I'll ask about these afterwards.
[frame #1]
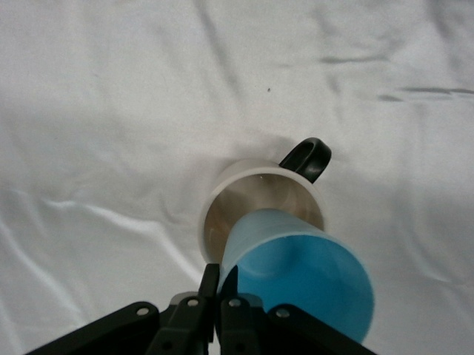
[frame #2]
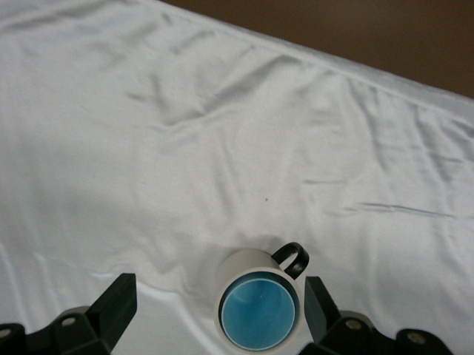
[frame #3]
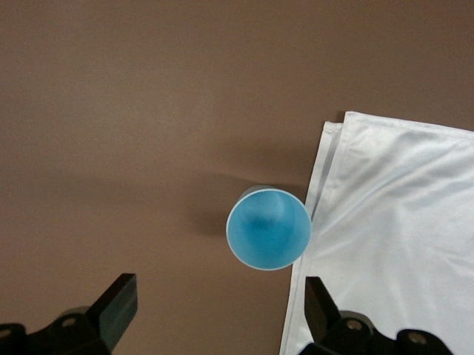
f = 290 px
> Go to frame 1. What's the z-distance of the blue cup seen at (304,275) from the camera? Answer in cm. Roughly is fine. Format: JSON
{"answer_cm": 19}
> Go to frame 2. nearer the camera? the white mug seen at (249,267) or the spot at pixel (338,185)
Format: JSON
{"answer": "white mug seen at (249,267)"}
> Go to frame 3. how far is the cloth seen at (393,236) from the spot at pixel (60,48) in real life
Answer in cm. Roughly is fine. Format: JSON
{"answer_cm": 44}
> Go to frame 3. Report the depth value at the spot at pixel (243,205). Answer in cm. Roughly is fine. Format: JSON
{"answer_cm": 34}
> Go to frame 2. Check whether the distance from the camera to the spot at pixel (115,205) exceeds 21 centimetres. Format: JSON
{"answer": true}
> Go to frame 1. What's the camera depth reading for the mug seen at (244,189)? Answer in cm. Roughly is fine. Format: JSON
{"answer_cm": 28}
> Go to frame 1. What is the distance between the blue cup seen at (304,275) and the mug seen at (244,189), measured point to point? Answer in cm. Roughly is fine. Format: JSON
{"answer_cm": 11}
